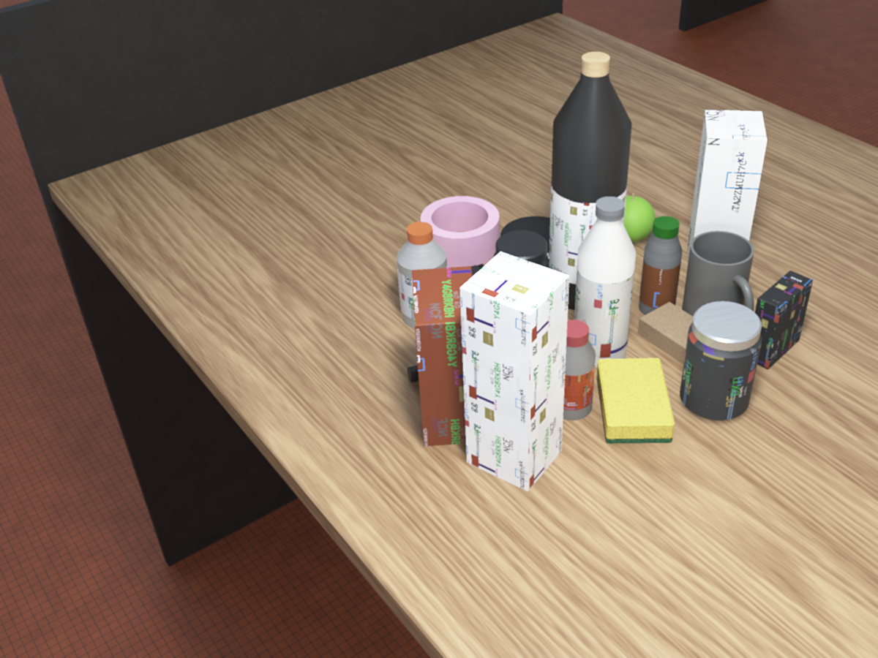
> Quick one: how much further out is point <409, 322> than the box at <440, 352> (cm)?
23.8 cm
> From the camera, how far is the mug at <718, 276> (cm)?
113.0 cm
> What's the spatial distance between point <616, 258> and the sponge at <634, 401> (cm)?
15.4 cm
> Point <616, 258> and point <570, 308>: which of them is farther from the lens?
Point <570, 308>
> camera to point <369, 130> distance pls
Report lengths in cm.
164.0 cm
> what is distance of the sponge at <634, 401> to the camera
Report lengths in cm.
106.6 cm
